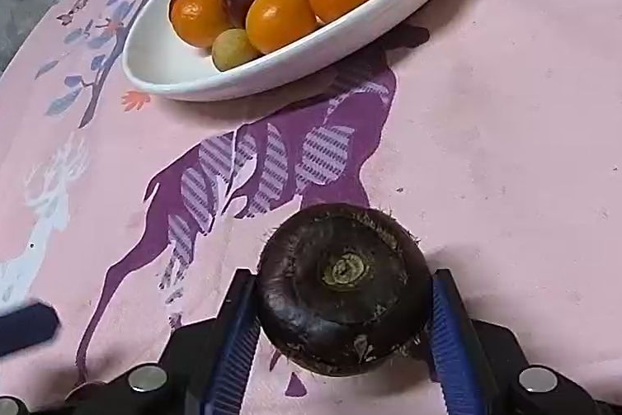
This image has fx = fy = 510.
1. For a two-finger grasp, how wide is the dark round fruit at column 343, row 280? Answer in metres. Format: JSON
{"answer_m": 0.041}
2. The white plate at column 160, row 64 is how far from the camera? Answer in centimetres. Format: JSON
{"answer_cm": 30.6}
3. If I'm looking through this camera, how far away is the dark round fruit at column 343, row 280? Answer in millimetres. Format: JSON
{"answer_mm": 115}
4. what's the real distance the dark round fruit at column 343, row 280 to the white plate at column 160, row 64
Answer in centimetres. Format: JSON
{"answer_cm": 24.0}
